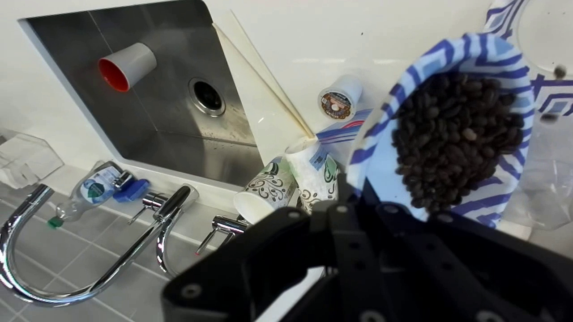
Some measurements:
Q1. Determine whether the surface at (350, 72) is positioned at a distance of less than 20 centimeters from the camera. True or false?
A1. False.

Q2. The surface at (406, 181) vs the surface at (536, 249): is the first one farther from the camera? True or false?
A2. True.

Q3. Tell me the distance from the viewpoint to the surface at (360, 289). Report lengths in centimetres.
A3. 8 centimeters.

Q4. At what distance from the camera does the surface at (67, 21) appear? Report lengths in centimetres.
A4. 81 centimeters.

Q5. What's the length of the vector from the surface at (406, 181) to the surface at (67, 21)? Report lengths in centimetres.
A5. 94 centimeters.

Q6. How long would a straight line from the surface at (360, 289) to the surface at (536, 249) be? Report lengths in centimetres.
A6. 7 centimeters.

